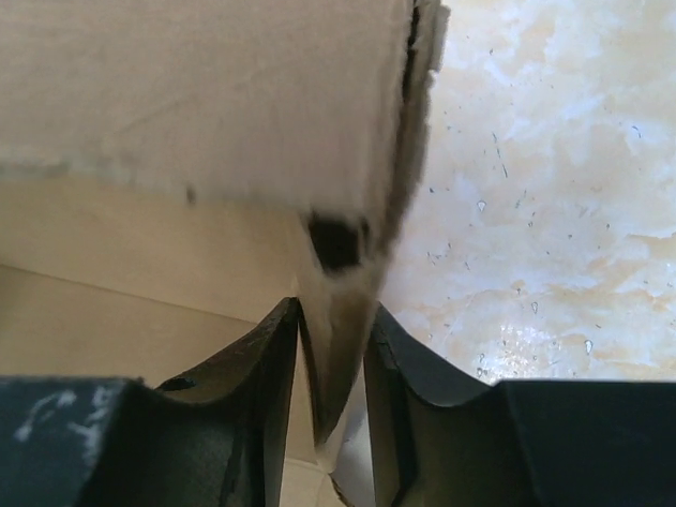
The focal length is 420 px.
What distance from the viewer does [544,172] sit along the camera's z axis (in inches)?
8.37

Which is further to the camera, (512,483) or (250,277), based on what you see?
(250,277)

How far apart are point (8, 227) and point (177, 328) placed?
0.09m

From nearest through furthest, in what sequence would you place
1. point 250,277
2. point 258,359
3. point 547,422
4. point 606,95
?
point 547,422 < point 258,359 < point 250,277 < point 606,95

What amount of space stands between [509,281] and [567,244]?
0.109ft

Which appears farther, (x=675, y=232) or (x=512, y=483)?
(x=675, y=232)

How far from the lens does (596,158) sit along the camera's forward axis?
8.23 inches

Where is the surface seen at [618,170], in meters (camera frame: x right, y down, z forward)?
(0.139, -0.041, 0.207)

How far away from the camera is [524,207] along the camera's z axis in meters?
0.21

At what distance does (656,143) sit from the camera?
0.20 meters

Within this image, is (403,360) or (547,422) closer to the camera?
(547,422)

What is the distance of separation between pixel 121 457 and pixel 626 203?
0.24m

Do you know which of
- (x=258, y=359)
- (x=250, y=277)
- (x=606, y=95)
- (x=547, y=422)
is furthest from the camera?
(x=606, y=95)

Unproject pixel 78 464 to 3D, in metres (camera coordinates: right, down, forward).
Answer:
(-0.018, 0.015, 0.029)

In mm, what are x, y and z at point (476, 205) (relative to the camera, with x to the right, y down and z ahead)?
(71, -25, 216)

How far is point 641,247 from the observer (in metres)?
0.20

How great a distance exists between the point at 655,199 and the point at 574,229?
4.0 cm

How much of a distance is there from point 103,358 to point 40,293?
5.5 cm

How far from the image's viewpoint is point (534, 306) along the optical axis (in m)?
0.21

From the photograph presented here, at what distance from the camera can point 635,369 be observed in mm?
195

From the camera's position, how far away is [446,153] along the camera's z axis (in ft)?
0.73

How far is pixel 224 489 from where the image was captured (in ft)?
0.20

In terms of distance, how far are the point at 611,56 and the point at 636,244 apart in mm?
98
